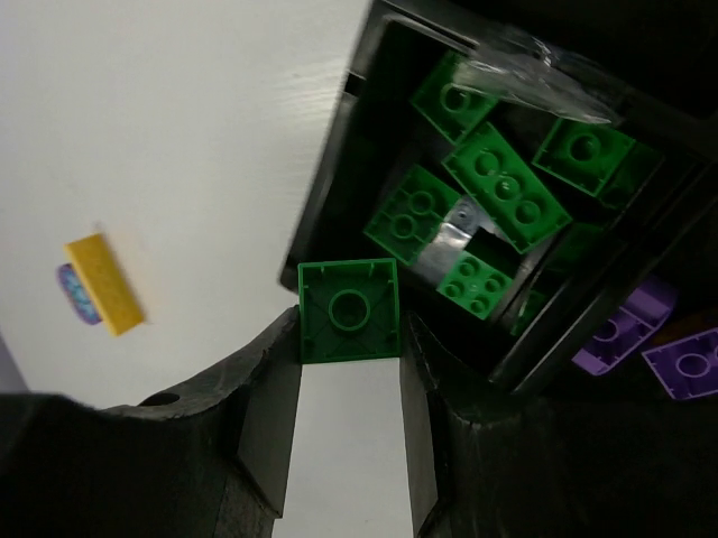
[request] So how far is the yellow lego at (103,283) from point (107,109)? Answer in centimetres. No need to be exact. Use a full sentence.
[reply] The 3D distance between the yellow lego at (103,283) and point (107,109) comes to 16 cm.
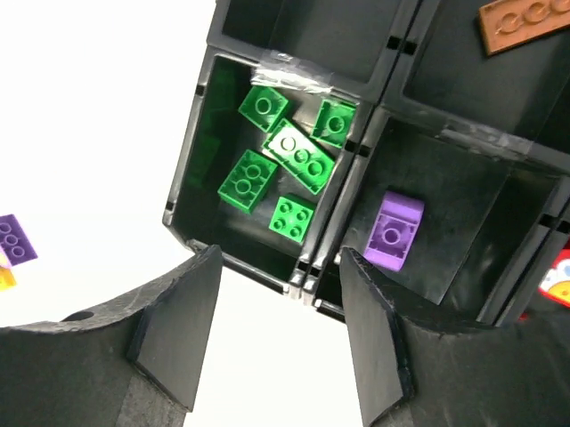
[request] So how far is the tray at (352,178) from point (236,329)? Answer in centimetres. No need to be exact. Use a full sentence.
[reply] The 3D distance between the tray at (352,178) and point (236,329) comes to 22 cm.
